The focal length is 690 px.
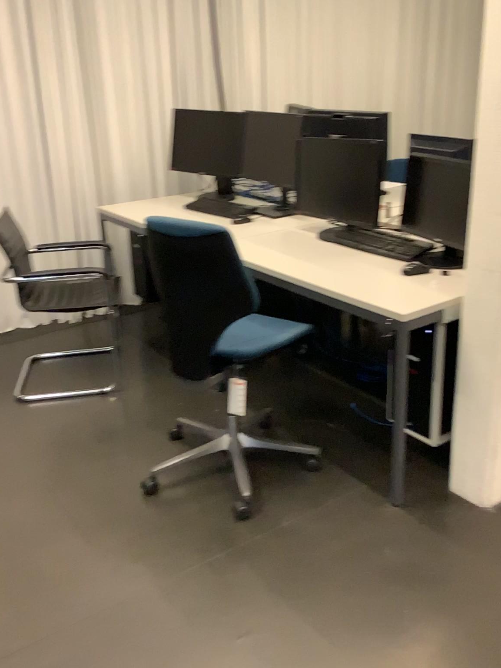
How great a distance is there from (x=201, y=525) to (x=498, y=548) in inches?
38.6

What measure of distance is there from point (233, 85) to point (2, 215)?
200 cm

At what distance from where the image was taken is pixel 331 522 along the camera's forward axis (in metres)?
2.41

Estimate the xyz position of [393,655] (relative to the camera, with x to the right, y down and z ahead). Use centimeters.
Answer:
(38, 85, 186)

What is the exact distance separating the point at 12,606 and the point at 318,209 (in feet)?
6.87

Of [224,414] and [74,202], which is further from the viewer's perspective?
[74,202]

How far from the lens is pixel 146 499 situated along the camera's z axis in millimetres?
2549

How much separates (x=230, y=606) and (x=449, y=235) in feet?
5.18

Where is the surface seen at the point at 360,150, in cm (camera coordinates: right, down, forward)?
(48, -79, 294)

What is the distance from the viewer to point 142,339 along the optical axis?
159 inches

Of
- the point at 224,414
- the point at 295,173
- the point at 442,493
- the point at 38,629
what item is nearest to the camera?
the point at 38,629

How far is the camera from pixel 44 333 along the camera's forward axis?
165 inches

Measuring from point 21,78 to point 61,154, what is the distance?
0.45 m

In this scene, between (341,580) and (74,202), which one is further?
(74,202)

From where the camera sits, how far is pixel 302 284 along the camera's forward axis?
8.61 ft

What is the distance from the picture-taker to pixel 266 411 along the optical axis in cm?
289

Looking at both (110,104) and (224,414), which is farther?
(110,104)

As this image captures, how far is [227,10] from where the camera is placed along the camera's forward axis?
432cm

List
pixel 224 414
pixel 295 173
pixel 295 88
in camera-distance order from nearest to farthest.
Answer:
pixel 224 414, pixel 295 173, pixel 295 88

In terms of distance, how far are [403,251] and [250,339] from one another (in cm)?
83

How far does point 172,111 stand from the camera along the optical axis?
4282 mm

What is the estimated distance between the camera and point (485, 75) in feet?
6.61

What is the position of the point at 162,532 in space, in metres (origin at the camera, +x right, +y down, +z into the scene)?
(-0.30, 0.67, 2.38)
